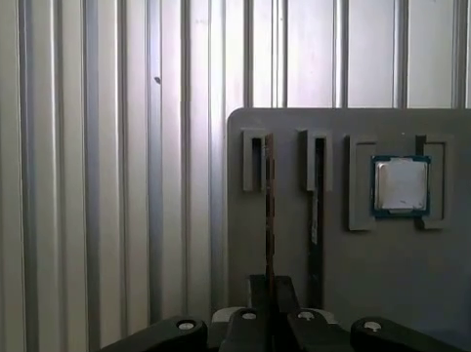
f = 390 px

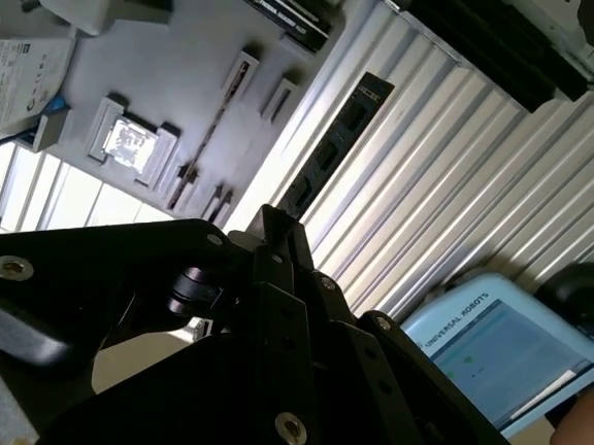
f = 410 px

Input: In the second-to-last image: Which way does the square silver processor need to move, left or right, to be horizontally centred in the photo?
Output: left
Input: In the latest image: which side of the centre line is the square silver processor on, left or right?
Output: left
